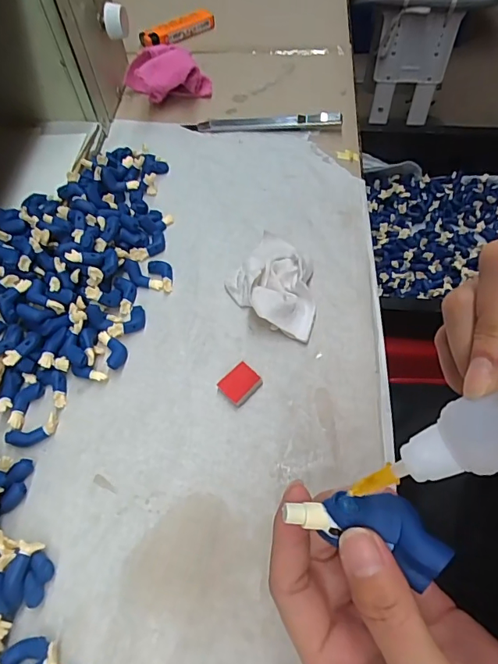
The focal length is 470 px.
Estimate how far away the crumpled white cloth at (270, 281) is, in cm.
30.9
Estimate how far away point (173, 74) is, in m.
0.40
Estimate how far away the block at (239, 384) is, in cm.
27.7
